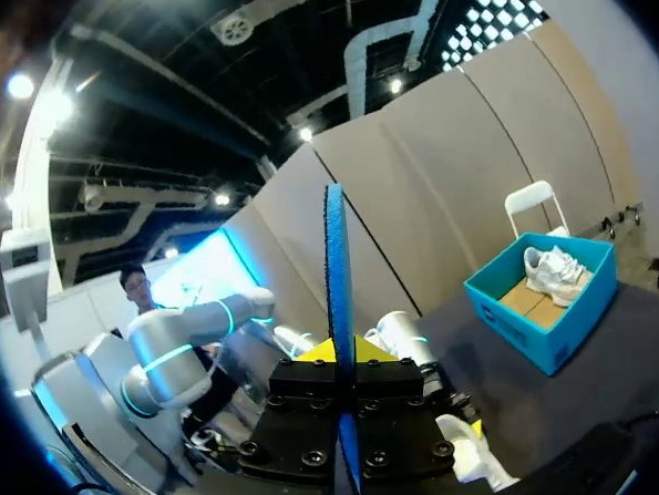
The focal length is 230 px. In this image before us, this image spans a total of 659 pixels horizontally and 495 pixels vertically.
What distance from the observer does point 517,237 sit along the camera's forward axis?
52.47 inches

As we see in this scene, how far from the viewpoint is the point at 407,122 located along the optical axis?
156.6 centimetres

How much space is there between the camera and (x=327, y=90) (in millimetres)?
4470

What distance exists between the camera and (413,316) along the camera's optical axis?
1.662m

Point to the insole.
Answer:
(335, 279)

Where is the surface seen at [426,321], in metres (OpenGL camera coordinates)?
(0.369, -0.285, -0.805)

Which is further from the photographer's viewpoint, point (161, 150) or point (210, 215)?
point (210, 215)

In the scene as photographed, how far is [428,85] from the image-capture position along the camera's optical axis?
1410 mm

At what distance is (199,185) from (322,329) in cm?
459.6

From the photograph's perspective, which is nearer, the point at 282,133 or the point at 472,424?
the point at 472,424

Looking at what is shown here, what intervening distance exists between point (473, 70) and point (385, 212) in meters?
1.447

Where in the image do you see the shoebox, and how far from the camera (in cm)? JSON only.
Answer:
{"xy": [543, 300], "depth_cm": 43.4}

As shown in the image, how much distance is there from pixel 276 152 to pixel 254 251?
4.253 metres

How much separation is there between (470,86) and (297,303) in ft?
7.932

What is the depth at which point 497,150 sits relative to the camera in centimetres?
135.9

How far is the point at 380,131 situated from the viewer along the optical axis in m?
1.624

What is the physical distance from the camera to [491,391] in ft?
1.149

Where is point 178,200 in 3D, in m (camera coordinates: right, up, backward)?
(-3.397, 1.042, -4.378)

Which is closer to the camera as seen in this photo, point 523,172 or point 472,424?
point 472,424
